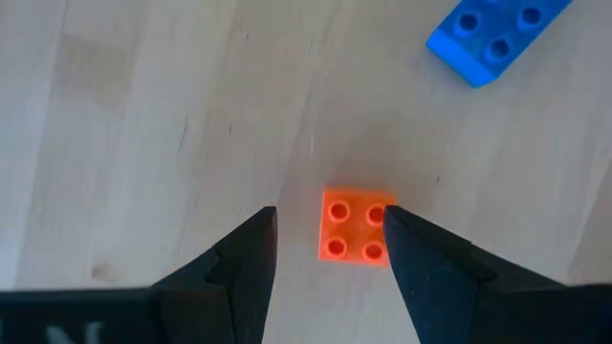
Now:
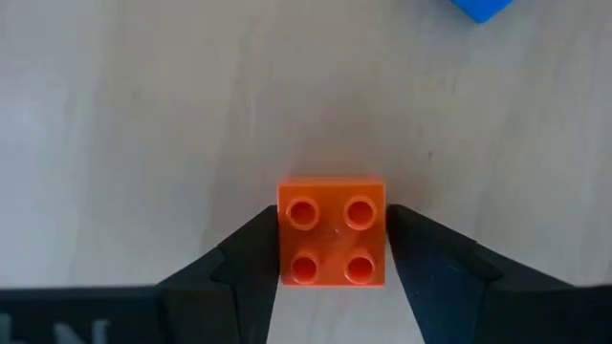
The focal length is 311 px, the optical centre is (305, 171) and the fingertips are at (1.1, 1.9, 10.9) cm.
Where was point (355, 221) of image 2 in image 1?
[374, 220]
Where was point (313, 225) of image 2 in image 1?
[345, 220]
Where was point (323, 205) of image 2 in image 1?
[353, 207]
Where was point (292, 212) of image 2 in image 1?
[331, 210]
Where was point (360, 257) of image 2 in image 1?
[374, 244]
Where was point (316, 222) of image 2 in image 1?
[347, 217]
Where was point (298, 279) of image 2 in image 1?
[331, 255]
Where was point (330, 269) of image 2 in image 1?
[354, 250]
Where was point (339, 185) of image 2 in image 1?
[366, 195]
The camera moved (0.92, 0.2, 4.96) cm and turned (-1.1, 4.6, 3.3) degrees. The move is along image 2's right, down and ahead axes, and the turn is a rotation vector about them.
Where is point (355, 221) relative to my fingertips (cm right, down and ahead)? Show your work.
In image 1: (374, 220)
Lens distortion: small, but the shift is too small to rely on once the turn is undone
Depth by eye: about 9.1 cm
Right of the camera = (x - centre x) * depth / focal length = (355 - 305) * 9.1 / 311 = 1.5 cm
Down from the camera = (y - centre y) * depth / focal length = (221 - 171) * 9.1 / 311 = 1.5 cm
From the fingertips = (right, down, depth) - fingertips = (1.5, 1.5, 9.1) - (1.1, 1.9, 10.9) = (0.4, -0.4, -1.8) cm
Between the fingers? yes
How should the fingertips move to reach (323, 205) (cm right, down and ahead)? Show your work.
In image 1: (353, 207)
Lens distortion: small
Corrected for the turn = (353, 207) rotated by (1.1, -4.6, -3.3) degrees = (329, 199)
Shift in x = 329 - 323 = 6 px, too small to triangulate
Depth by eye: about 9.3 cm
Right of the camera = (x - centre x) * depth / focal length = (323 - 305) * 9.3 / 311 = 0.5 cm
Down from the camera = (y - centre y) * depth / focal length = (205 - 171) * 9.3 / 311 = 1.0 cm
From the fingertips = (right, down, depth) - fingertips = (0.5, 1.0, 9.3) - (1.1, 1.9, 10.9) = (-0.6, -0.9, -1.6) cm
Between the fingers? maybe
